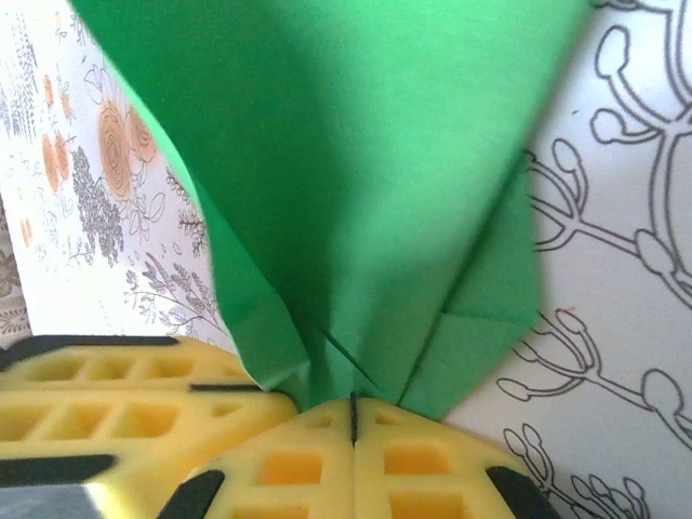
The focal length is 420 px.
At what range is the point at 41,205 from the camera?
34.4cm

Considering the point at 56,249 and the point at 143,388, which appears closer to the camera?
the point at 143,388

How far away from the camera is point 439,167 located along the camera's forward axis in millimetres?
65

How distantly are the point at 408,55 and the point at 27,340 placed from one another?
0.368 ft

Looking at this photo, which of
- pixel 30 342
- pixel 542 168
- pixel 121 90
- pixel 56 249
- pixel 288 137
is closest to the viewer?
pixel 542 168

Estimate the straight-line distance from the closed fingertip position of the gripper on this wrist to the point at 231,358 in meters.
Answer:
0.04

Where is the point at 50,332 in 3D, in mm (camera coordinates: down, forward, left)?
(78, 443, 317)

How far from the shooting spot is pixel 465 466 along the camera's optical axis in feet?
0.21

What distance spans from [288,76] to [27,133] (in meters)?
0.36

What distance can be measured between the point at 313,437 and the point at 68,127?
249mm

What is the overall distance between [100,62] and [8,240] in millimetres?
542

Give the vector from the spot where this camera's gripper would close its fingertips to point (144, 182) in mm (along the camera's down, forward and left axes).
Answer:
(-66, 74, 83)

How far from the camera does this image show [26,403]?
0.265ft

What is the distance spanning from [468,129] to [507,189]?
10mm

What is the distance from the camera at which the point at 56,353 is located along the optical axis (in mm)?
100

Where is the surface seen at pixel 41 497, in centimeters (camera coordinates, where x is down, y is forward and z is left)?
(3.6, 6.3, 4.6)

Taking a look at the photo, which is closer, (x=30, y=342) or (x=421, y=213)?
(x=421, y=213)

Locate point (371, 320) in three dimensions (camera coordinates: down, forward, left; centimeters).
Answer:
(1.2, 8.3, -0.4)

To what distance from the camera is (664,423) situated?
0.05m

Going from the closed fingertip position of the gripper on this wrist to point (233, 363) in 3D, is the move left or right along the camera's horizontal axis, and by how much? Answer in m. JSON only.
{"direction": "left", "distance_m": 0.029}

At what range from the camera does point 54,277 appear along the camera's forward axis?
0.36 m

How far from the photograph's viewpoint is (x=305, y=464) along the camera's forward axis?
0.233ft

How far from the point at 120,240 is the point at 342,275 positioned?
16.2 centimetres

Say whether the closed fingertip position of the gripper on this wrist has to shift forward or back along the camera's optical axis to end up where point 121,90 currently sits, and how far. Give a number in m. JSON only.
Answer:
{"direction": "forward", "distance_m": 0.074}

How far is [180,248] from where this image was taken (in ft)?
0.50

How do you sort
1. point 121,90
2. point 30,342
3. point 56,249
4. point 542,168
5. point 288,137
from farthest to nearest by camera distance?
point 56,249, point 121,90, point 30,342, point 288,137, point 542,168
